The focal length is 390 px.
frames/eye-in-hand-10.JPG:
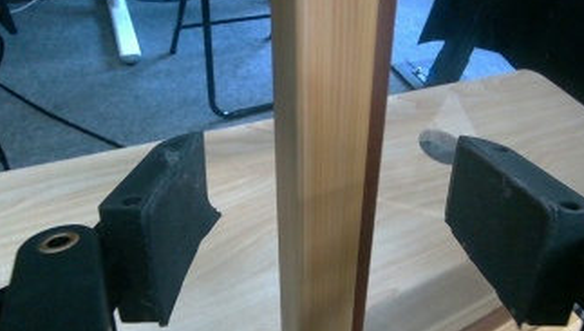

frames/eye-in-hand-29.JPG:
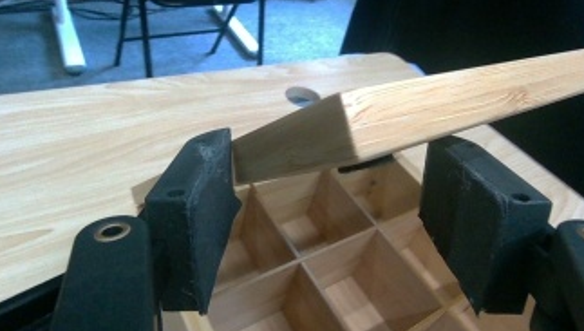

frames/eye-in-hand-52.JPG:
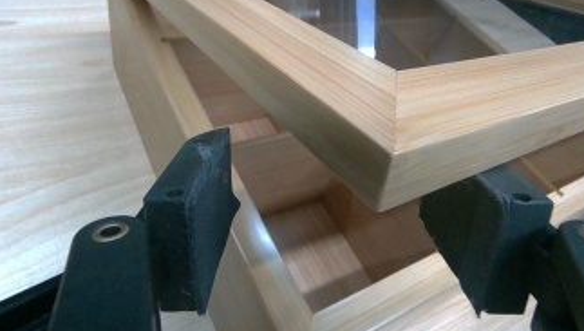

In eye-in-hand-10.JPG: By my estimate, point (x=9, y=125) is 107.5 cm from the camera.
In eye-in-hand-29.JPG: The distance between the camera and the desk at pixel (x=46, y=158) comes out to 36.2 cm.
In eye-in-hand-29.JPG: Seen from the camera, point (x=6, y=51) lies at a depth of 140.8 cm.
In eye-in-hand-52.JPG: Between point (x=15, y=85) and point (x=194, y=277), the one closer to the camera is point (x=194, y=277).
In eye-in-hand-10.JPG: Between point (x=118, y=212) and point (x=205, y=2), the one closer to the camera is point (x=118, y=212).
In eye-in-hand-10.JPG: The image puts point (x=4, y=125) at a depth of 107.2 cm.
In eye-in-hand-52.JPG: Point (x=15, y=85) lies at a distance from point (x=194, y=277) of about 23.0 cm.
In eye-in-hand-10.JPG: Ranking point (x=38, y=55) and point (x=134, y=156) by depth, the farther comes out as point (x=38, y=55).
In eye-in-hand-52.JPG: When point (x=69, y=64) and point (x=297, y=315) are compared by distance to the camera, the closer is point (x=297, y=315).
